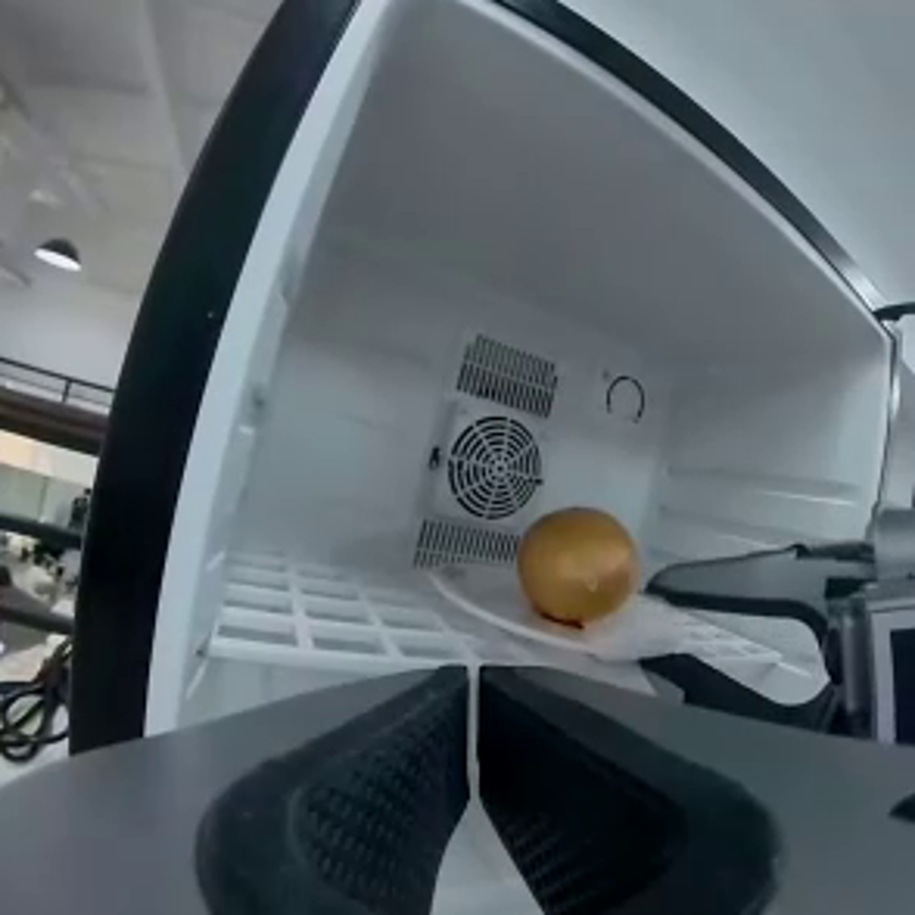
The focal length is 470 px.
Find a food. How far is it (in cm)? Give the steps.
Location: (580, 564)
Edge pixels: (518, 566), (636, 566)
Span in pixels = 636 - 518 = 118 px
True span ≈ 6.6 cm
Distance = focal length * true span / span in pixels = 470 * 6.6 / 118 = 26.3 cm
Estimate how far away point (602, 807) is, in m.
0.07
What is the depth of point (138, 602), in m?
0.10
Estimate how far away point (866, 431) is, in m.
0.27
